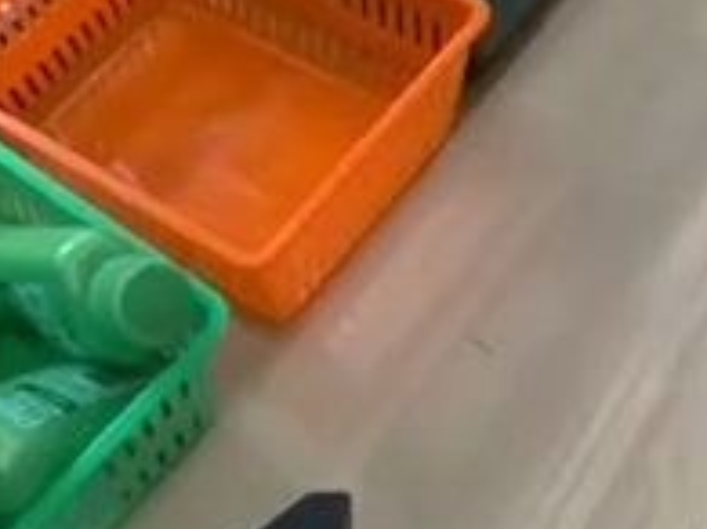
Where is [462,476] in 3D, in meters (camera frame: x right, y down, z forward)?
(0.031, 0.061, 0.330)

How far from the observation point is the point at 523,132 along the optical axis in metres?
0.397

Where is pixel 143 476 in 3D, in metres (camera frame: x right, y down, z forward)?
(-0.058, 0.059, 0.327)

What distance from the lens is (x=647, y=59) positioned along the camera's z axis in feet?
1.335

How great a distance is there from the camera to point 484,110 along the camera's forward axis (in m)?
0.404

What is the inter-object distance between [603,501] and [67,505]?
0.143m

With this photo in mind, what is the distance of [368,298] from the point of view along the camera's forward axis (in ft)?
1.207

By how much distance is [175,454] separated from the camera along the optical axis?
1.107ft

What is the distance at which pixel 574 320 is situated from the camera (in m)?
0.354

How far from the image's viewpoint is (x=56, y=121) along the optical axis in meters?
0.420

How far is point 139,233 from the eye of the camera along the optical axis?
33.6 cm

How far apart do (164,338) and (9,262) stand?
2.23 inches

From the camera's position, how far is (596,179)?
382mm

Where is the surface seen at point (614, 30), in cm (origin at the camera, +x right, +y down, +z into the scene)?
(9.2, -8.2, 41.6)

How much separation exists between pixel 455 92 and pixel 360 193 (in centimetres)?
5.1
